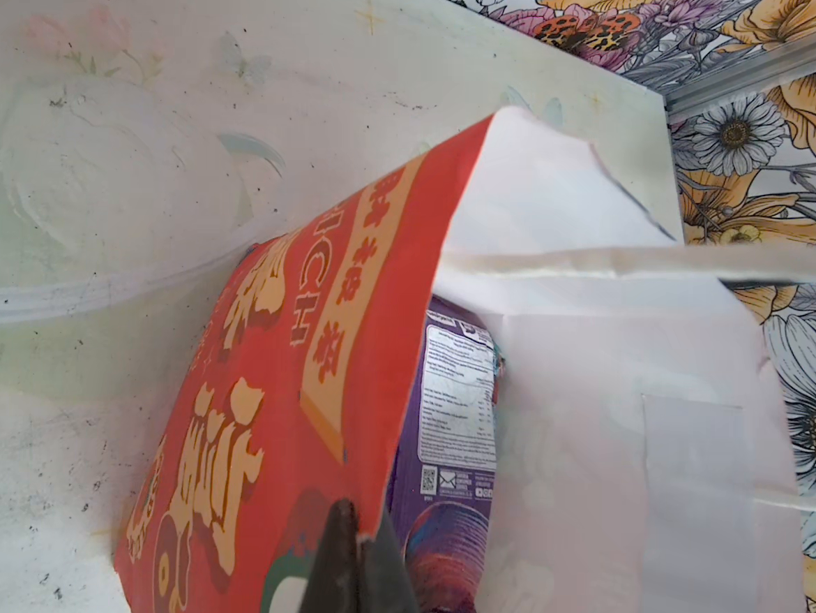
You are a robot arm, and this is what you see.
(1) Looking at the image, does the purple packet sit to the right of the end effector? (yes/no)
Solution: Yes
